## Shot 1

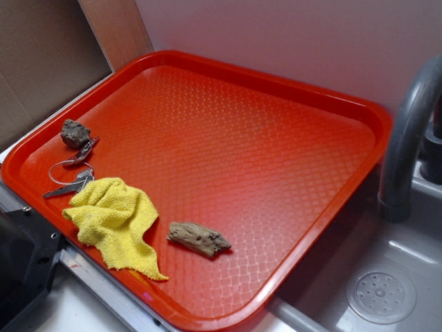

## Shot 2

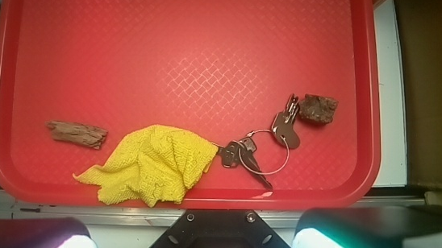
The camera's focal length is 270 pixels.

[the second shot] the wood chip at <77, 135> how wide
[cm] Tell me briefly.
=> A grasp on the wood chip at <77, 135> requires a jaw opening of about 2.2 cm.
